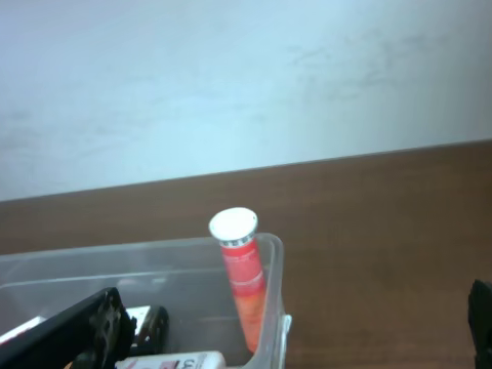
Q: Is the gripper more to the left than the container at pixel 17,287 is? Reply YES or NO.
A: NO.
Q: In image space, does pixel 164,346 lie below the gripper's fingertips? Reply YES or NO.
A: YES.
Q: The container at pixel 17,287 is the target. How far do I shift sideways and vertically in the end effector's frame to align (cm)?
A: 27.8 cm left; 17.0 cm down.
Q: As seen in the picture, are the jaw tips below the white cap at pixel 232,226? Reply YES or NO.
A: YES.
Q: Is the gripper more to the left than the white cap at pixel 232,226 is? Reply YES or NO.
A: NO.
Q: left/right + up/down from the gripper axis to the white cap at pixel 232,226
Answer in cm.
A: 3.7 cm left; 5.6 cm down.
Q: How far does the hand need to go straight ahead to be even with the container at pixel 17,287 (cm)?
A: 19.3 cm.
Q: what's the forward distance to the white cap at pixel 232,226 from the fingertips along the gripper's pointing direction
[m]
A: 0.133 m.
